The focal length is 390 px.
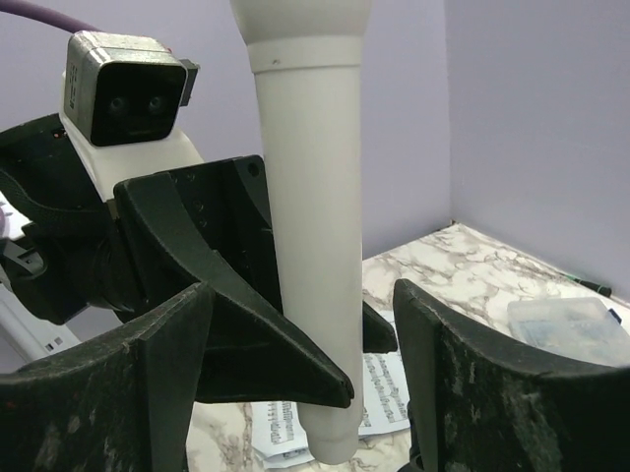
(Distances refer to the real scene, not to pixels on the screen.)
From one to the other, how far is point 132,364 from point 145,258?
0.08 m

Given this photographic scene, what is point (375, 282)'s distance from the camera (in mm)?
789

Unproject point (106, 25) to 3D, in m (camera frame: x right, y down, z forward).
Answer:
(-0.308, -0.312, 0.555)

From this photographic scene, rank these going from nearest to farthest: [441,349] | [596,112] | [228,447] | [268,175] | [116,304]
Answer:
[441,349], [268,175], [116,304], [228,447], [596,112]

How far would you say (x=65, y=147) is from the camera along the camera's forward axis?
0.20 metres

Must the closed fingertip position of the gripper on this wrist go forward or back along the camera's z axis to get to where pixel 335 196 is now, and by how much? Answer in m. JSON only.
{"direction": "back", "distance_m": 0.024}

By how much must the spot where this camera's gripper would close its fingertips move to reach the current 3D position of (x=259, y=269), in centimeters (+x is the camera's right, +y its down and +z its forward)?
(-2.4, -0.3, 4.9)

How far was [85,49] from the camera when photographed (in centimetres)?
14.4

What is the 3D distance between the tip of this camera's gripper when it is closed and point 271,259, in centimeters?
4.7

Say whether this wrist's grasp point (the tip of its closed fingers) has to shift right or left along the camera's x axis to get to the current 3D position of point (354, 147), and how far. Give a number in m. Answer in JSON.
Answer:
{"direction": "right", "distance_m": 0.018}

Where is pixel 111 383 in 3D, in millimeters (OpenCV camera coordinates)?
(-42, 29, 77)

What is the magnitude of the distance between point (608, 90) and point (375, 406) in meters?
0.57

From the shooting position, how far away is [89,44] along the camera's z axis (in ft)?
0.47

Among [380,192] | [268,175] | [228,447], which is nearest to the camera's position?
[268,175]

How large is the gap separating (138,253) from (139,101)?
66 millimetres

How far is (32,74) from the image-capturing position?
0.53 meters

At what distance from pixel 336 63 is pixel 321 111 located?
1.4 centimetres

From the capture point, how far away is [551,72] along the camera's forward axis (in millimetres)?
628

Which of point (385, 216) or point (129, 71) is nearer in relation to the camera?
point (129, 71)

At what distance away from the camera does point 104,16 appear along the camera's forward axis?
0.55 metres

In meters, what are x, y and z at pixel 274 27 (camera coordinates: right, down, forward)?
(-0.012, -0.059, 0.106)

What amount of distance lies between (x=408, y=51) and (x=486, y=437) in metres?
0.83

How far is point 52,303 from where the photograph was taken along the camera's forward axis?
0.817 ft

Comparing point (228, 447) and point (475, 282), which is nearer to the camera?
point (228, 447)

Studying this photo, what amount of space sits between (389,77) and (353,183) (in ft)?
2.41

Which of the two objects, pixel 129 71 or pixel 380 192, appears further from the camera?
pixel 380 192

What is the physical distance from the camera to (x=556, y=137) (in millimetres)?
659
